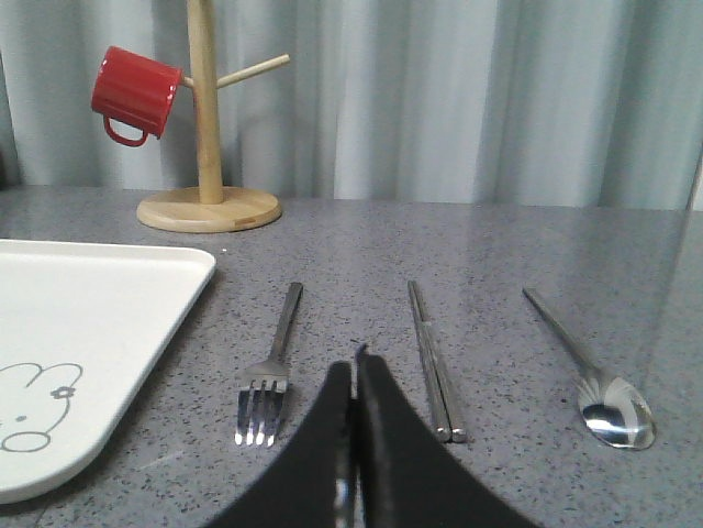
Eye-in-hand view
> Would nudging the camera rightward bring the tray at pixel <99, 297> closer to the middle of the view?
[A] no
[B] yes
[A] no
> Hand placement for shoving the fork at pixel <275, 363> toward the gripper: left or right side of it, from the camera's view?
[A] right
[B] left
[B] left
